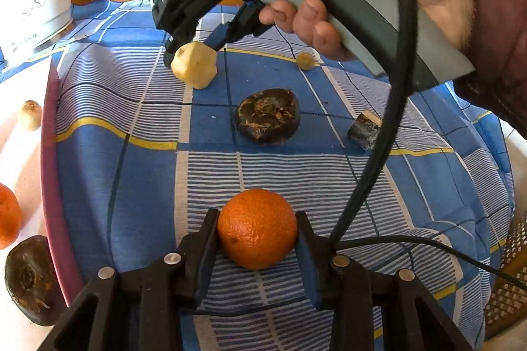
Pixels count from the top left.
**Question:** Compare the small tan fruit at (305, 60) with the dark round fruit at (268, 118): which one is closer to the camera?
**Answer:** the dark round fruit

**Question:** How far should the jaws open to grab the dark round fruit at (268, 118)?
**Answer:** 4.6 centimeters

